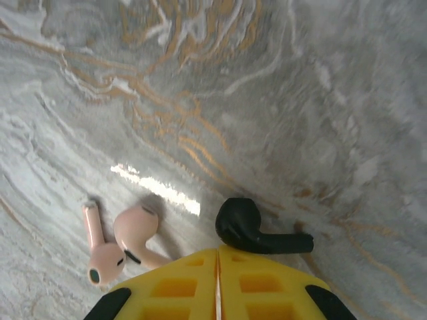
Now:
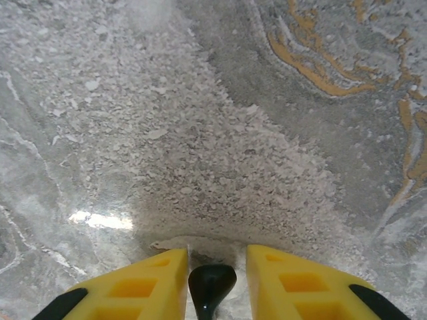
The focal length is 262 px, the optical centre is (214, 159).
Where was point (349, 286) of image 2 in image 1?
on the gripper
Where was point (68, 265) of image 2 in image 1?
[329, 87]
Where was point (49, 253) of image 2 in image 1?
[314, 64]
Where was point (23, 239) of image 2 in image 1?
[293, 40]
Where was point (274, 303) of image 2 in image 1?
on the gripper
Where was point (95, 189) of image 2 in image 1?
out of view
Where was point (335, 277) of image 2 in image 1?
on the gripper
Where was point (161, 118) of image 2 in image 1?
out of view
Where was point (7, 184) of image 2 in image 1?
out of view
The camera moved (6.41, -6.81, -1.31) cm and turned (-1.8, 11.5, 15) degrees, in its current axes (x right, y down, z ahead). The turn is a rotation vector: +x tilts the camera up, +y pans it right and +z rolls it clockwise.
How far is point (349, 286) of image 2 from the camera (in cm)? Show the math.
Match in image 1: it moves with the camera, so can't triangulate
Estimated depth ≈ 6.2 cm
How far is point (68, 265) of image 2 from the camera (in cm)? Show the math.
Match in image 1: (329, 87)
Lens distortion: small
Corrected for the turn = (329, 87) rotated by (1.8, -11.5, -15) degrees = (250, 63)
Shift in y = 63 − 265 = -202 px
Pixels from centre = 63 − 159 = -96 px
Depth = (focal length × move down − pixels from centre × move ahead) ÷ shift = (262 × (-6.81) − (-96) × (-1.31)) ÷ (-202) = (-1784.22 − 125.76) ÷ (-202) = -1909.98 ÷ (-202) = 9.5 cm
